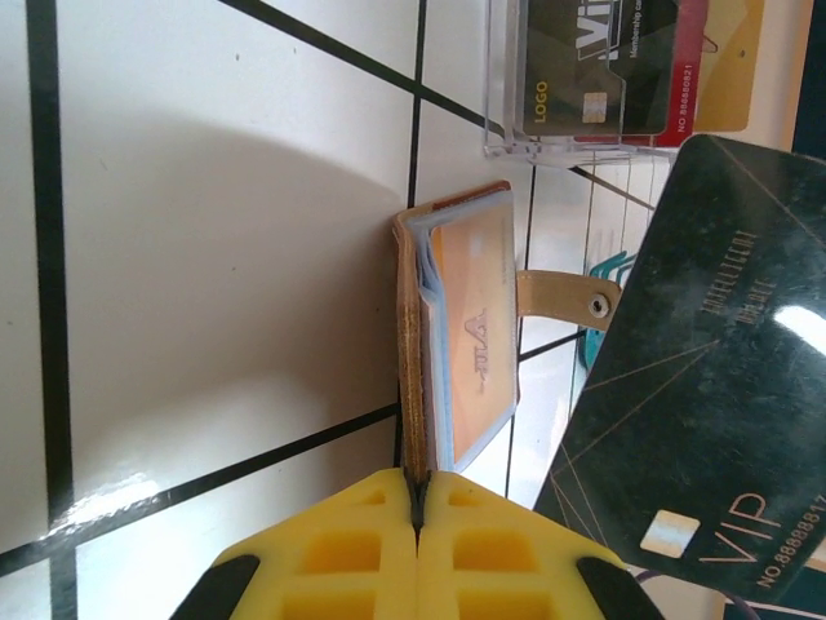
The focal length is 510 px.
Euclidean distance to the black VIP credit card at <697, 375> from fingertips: 6 cm
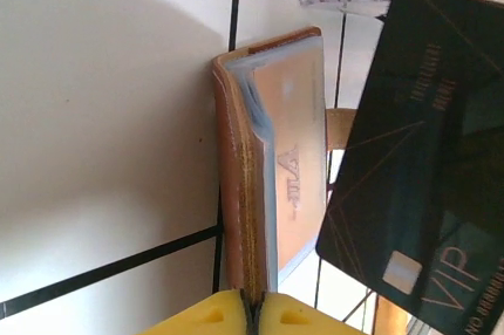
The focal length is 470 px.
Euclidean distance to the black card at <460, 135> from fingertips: 7 cm
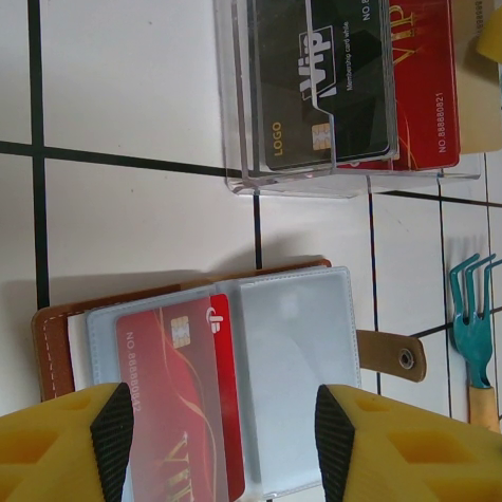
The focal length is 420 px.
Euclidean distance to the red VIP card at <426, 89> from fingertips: 17 cm
